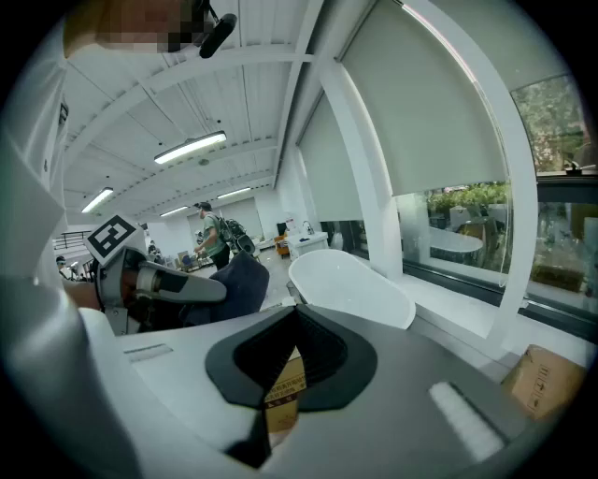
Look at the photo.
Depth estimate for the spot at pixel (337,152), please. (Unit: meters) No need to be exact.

~1.46 m

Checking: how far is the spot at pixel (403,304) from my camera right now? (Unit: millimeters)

~670 mm

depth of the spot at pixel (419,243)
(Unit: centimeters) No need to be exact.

~106 cm

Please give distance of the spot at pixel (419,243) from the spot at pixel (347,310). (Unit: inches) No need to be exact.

~37 in

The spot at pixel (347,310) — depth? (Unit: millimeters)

~1288 mm

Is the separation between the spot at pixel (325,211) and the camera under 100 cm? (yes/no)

no

